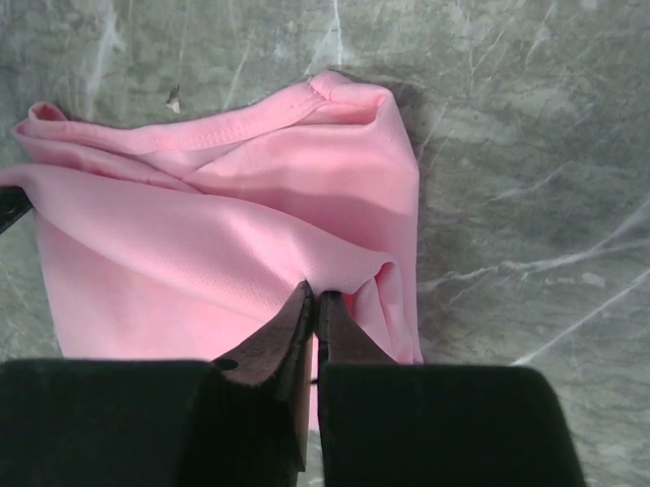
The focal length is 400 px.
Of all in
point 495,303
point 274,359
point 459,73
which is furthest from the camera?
point 495,303

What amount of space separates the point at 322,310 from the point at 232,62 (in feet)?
0.39

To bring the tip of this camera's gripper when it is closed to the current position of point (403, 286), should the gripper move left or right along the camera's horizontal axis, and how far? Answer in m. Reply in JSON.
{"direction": "right", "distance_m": 0.036}

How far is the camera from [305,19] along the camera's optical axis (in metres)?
0.15

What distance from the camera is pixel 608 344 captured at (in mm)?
171

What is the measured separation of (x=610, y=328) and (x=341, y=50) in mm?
159

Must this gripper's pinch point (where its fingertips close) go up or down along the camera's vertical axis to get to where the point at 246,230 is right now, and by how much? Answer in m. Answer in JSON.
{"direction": "up", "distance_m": 0.023}

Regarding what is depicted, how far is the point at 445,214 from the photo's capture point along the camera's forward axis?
0.17 metres

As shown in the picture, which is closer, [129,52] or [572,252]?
[572,252]

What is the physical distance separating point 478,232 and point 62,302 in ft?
0.84

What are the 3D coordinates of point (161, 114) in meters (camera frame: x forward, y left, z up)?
(0.199, 0.086, 0.064)

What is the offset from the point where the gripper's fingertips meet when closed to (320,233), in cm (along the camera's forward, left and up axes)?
(0.5, 0.0, 2.1)

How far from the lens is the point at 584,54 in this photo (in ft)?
0.41

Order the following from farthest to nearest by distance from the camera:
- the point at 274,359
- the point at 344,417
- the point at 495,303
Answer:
the point at 495,303 → the point at 274,359 → the point at 344,417

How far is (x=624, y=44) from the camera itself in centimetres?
11.9

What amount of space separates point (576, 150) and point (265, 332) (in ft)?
0.40

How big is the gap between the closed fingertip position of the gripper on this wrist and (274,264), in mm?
22

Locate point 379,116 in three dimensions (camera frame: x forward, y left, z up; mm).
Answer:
(150, -17, 47)

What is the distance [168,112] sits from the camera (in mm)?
197

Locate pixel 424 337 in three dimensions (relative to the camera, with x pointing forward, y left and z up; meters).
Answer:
(0.209, -0.048, -0.050)

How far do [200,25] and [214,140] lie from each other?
48 mm

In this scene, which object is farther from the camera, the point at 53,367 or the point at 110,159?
the point at 110,159

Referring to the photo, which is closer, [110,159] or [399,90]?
[399,90]

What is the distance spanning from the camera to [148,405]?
0.103 feet

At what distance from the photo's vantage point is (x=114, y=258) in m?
0.19

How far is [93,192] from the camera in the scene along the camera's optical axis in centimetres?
20.5

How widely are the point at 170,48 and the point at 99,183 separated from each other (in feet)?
0.27
